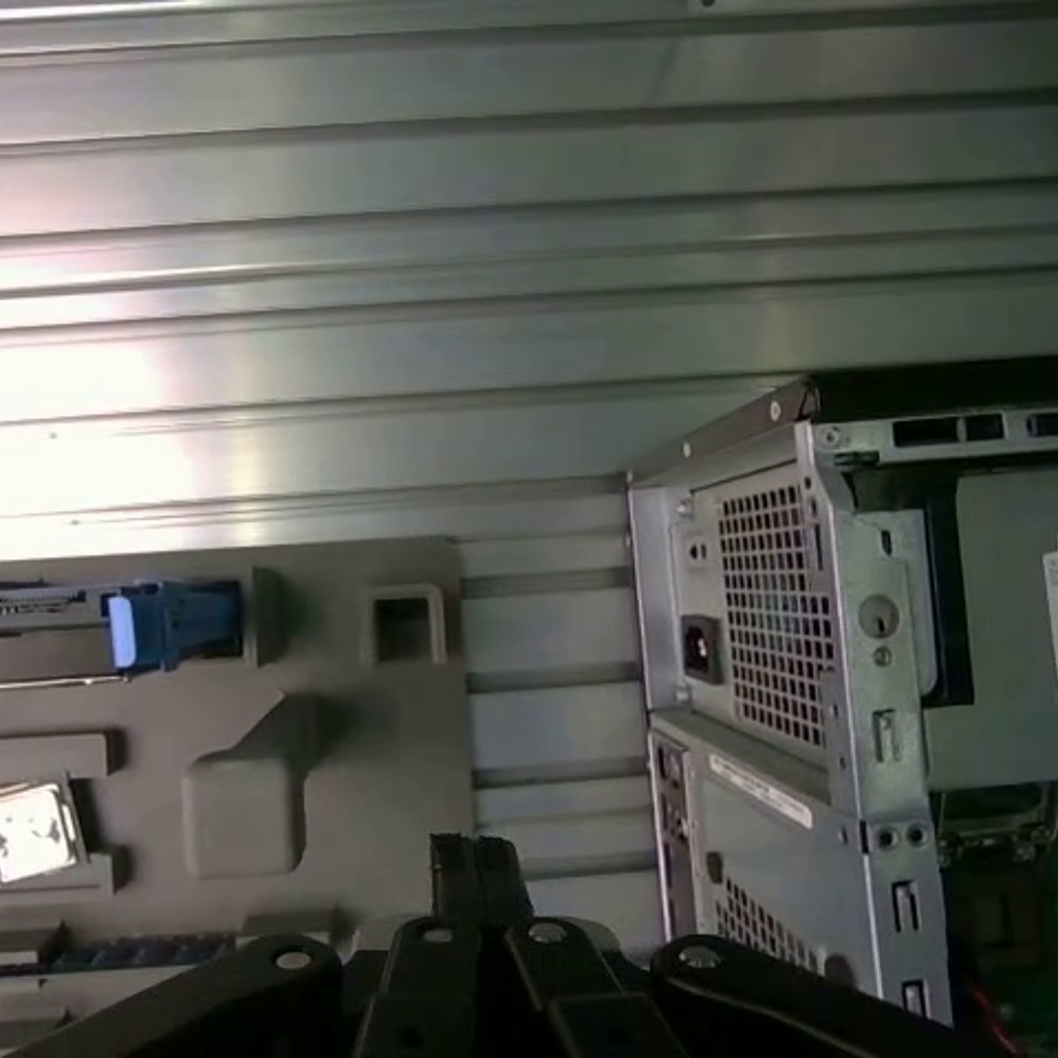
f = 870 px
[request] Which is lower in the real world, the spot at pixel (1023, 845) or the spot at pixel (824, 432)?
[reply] the spot at pixel (1023, 845)
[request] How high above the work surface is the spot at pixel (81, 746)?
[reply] about 1.7 centimeters
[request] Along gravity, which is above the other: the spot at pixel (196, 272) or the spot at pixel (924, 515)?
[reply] the spot at pixel (924, 515)
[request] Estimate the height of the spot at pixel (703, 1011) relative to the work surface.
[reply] about 26.4 centimeters
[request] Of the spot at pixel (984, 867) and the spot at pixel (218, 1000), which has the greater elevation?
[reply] the spot at pixel (218, 1000)
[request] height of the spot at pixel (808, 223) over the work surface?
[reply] about 0.0 centimeters
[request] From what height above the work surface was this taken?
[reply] about 36.6 centimeters
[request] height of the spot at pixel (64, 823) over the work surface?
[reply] about 1.9 centimeters
